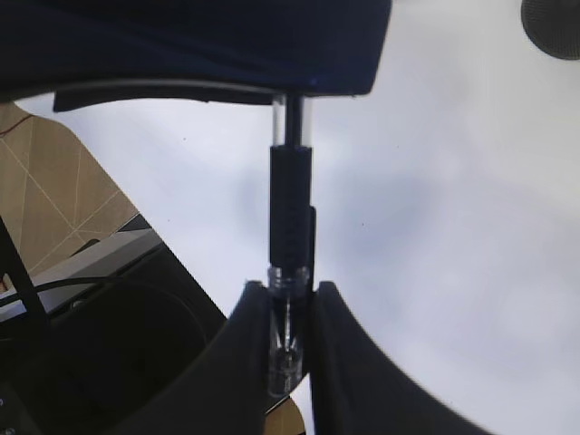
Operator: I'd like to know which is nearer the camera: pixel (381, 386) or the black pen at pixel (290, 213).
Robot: That would be pixel (381, 386).
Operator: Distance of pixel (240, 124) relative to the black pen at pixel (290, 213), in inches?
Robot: 11.7 inches
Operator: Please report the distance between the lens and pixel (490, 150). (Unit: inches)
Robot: The camera is 14.5 inches from pixel (490, 150).
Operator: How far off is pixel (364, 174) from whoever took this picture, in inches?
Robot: Looks like 14.8 inches.
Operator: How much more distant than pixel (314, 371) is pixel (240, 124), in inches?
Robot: Pixel (240, 124) is farther by 11.2 inches.
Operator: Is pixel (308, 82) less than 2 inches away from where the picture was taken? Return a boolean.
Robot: false
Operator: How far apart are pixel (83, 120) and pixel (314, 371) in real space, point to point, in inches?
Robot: Estimated: 14.7 inches.
